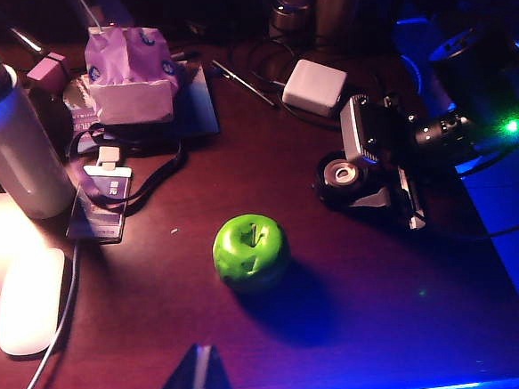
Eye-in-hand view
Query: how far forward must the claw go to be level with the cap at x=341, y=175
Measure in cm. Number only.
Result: 37.1
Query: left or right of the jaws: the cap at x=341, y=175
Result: right
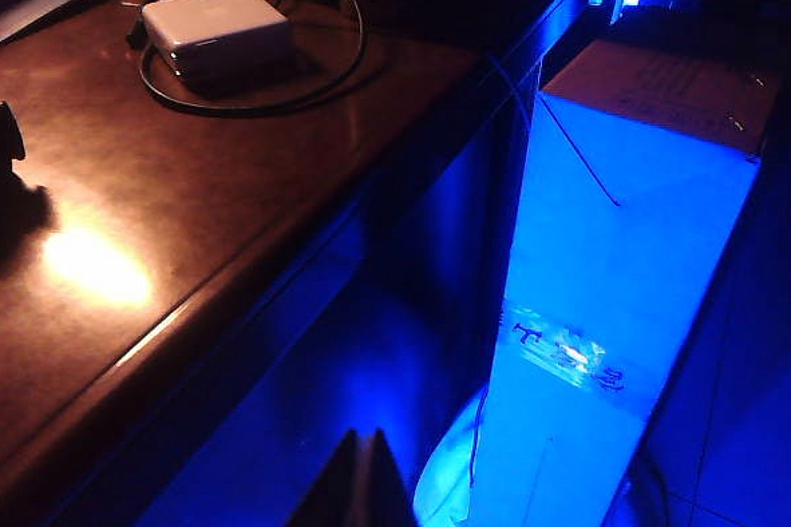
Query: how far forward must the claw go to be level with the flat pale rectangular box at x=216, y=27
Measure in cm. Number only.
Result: 33.4
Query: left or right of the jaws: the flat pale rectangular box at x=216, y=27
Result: left
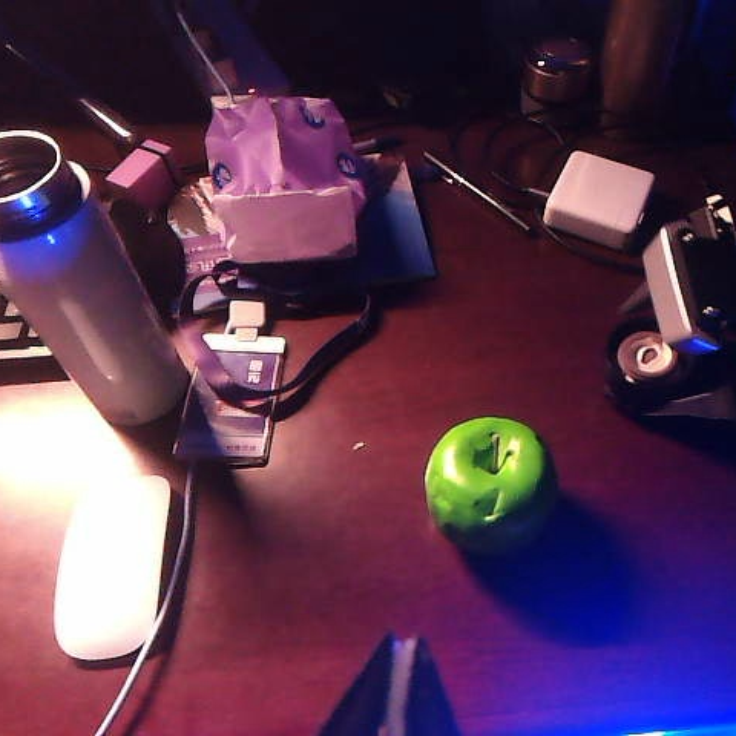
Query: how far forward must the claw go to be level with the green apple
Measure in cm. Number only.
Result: 25.0
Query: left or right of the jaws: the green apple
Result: right
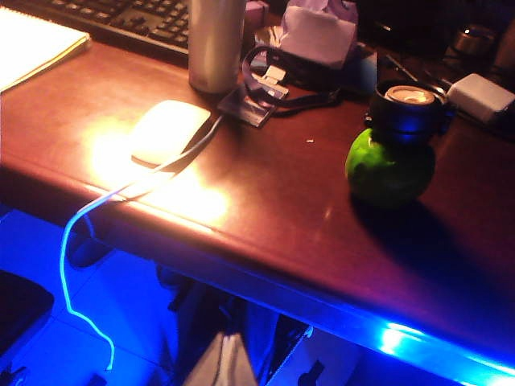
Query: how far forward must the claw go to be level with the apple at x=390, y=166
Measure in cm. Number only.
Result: 23.2
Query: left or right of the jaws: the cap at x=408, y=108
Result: right
